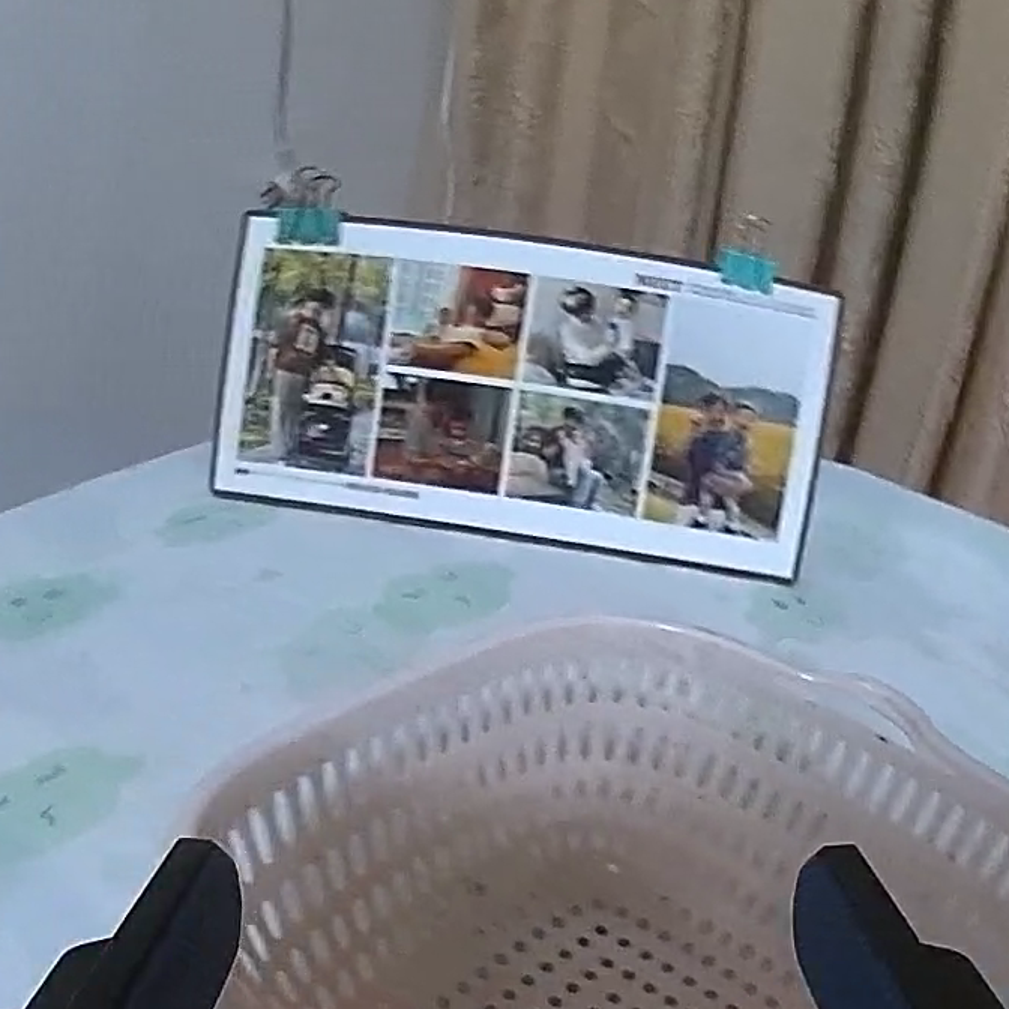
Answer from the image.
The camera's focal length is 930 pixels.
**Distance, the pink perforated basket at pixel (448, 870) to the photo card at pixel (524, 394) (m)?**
0.259

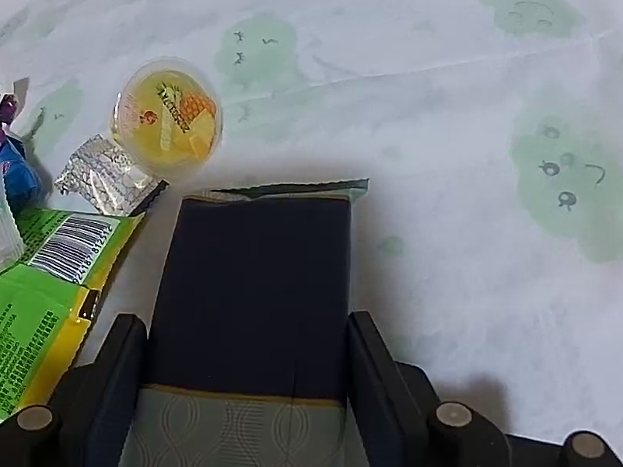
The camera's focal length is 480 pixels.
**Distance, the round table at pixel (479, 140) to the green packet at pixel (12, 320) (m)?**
0.176

